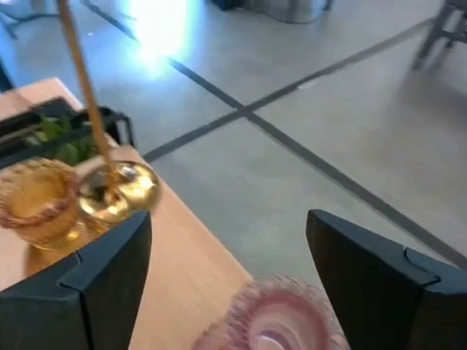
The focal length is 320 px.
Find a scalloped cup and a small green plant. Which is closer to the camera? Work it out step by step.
Scalloped cup: at (31, 202), depth ≈ 14.3 cm
Small green plant: at (75, 151), depth ≈ 34.5 cm
Depths: 14.3 < 34.5
Closer: scalloped cup
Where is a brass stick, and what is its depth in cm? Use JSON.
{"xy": [89, 90], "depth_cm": 18.0}
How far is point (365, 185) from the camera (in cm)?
156.7
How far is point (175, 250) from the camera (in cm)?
21.7
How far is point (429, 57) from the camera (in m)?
2.456
